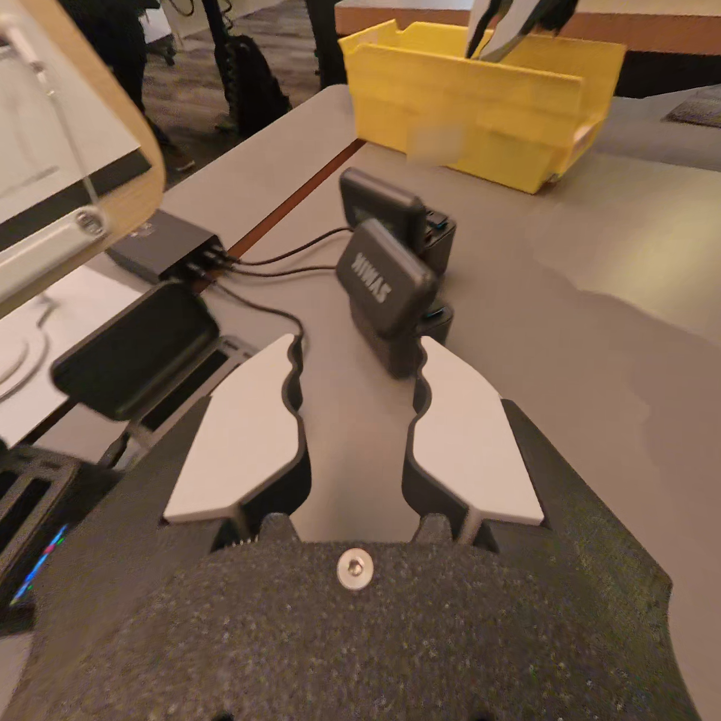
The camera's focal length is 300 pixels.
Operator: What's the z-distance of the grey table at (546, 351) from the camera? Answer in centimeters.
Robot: 23.0 cm.
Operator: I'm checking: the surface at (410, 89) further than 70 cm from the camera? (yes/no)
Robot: No.
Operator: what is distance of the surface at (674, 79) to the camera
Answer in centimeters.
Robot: 40.9 cm.
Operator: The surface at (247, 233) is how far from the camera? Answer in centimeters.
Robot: 33.3 cm.
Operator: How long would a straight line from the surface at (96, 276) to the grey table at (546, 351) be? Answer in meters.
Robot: 0.417 m.
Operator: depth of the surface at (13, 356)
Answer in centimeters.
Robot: 24.0 cm.
